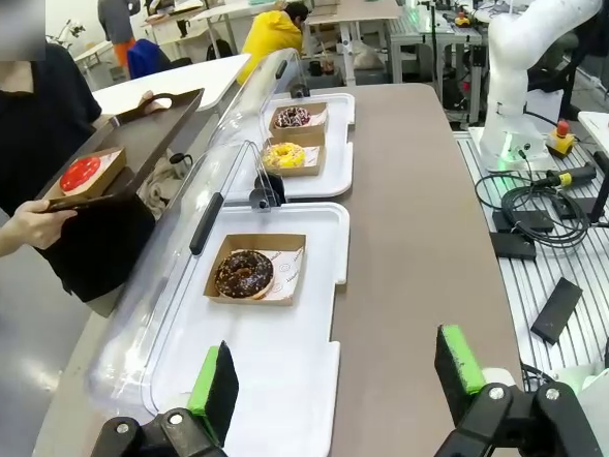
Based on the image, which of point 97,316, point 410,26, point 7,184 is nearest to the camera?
point 7,184

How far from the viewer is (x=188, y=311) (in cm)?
56.5

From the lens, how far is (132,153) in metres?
0.655

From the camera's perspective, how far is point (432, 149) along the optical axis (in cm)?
79.5

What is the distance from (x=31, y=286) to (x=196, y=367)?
2.169m

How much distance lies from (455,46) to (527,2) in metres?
0.743

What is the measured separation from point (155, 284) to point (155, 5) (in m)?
5.317

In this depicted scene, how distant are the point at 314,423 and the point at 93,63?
6.124 metres

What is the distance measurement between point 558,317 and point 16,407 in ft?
7.246

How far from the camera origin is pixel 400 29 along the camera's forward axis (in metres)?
2.109

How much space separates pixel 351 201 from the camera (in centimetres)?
70.3

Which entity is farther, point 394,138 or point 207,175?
point 394,138

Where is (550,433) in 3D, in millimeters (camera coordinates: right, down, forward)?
(62, 51, 69)

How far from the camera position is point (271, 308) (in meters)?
0.545

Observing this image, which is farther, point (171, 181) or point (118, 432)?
point (171, 181)

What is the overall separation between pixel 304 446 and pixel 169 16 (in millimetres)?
4692

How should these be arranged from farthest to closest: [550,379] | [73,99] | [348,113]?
[348,113] > [73,99] > [550,379]

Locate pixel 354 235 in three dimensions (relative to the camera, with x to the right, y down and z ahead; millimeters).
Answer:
(85, 11, 638)

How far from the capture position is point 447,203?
66.1 centimetres

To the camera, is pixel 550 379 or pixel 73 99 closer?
pixel 550 379

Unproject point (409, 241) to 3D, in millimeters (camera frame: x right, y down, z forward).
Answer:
(176, 21, 608)

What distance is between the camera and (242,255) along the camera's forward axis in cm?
59.5

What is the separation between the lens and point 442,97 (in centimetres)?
230.4
